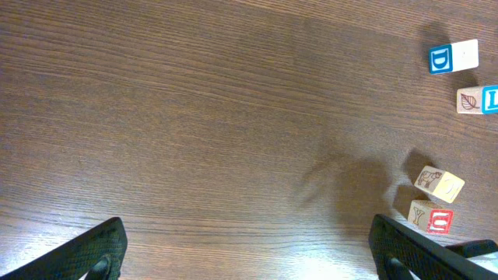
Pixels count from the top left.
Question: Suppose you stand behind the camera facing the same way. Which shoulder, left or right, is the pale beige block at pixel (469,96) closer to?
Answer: Right

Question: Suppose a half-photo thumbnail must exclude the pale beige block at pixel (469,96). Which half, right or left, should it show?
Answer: Left

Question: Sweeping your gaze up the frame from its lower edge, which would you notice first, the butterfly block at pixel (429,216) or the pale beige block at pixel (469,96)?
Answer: The butterfly block

